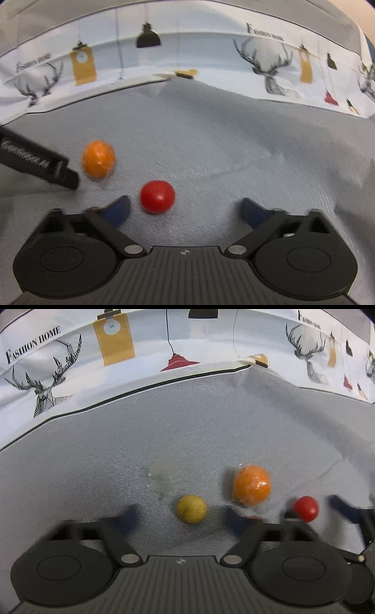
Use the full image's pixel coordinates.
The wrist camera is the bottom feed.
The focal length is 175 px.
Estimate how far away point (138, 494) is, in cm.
16.2
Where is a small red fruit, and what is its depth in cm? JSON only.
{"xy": [306, 508], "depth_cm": 14.6}
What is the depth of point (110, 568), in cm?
5.1
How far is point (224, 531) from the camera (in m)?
0.151
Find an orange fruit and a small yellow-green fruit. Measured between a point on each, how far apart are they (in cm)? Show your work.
Orange fruit: pixel (252, 485), depth ~ 14.4 cm
Small yellow-green fruit: pixel (191, 508), depth ~ 14.5 cm
Offset across the image ~ 5.7 cm
Depth offset = 14.5 - 14.4 = 0.1 cm
Distance = sqrt(offset across the image**2 + depth offset**2) = sqrt(5.7**2 + 0.1**2) = 5.7 cm
